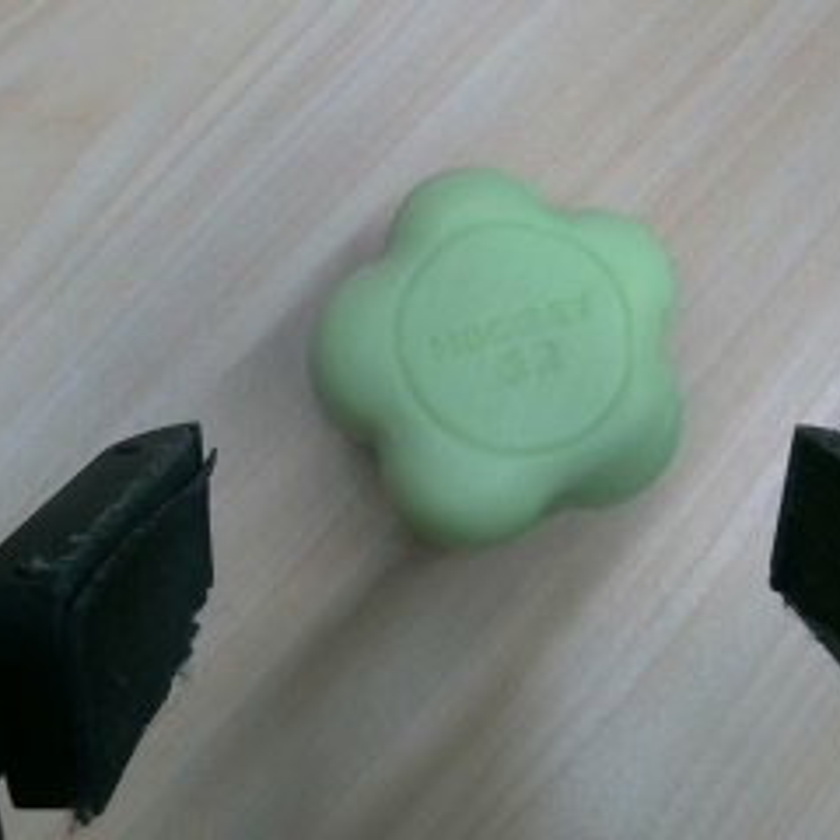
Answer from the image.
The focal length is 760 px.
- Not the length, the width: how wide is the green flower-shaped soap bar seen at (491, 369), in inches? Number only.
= 2.2
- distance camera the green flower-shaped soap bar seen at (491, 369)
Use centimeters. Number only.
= 12.1
